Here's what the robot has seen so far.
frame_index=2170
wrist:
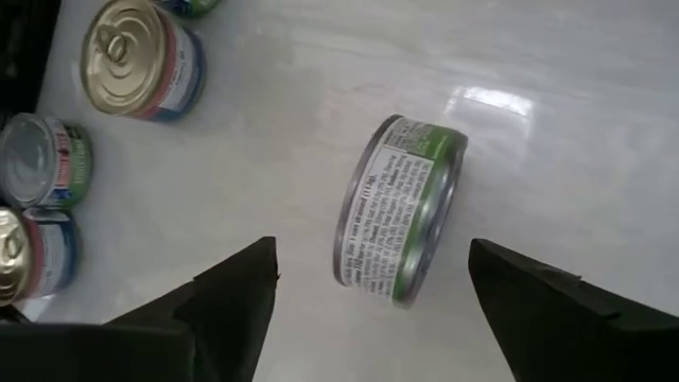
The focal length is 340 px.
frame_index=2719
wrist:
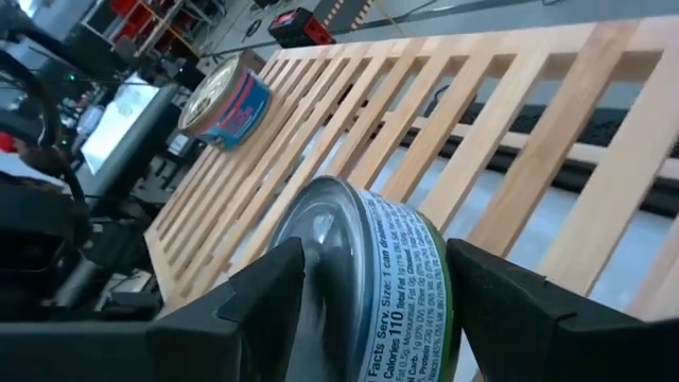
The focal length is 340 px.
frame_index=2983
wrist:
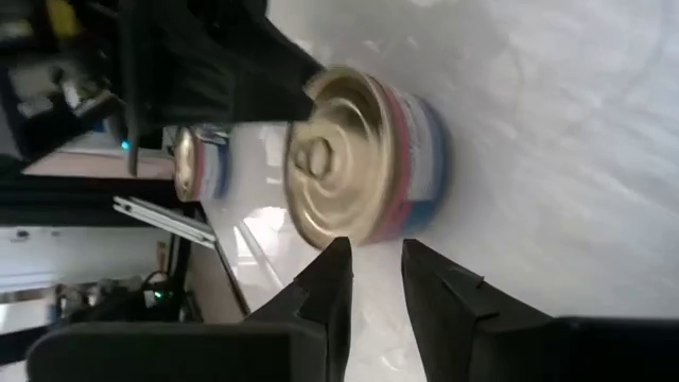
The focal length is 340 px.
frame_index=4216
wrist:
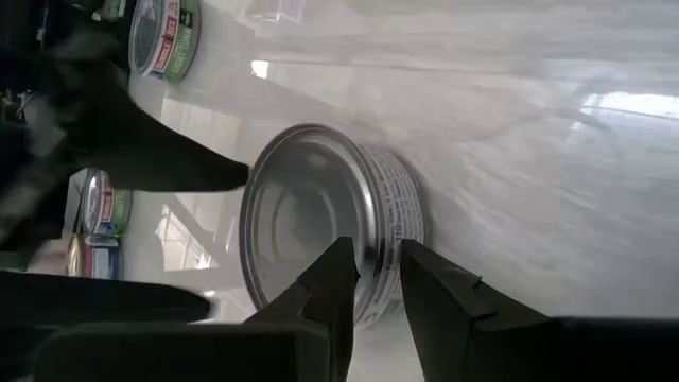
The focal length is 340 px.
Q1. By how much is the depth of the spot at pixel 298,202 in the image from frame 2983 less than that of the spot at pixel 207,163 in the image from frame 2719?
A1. 132 millimetres

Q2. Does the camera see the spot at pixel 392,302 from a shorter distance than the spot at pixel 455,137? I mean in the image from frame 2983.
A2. no

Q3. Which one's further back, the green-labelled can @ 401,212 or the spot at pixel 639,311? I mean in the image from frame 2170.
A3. the green-labelled can @ 401,212

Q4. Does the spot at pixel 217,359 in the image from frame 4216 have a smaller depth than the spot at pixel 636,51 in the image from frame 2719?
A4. yes

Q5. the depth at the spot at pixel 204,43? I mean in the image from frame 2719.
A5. 2953 millimetres

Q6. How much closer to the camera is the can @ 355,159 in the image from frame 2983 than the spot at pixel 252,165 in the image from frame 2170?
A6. 103 millimetres

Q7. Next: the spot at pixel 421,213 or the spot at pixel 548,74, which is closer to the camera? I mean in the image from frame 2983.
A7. the spot at pixel 548,74

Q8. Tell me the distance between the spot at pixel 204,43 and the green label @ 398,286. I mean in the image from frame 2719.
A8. 3387 millimetres

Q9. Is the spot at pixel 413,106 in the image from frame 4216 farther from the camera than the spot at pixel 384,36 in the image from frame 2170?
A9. no

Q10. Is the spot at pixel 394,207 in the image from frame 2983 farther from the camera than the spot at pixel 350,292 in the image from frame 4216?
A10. yes

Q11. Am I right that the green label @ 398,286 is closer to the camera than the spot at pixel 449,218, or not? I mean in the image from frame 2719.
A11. yes

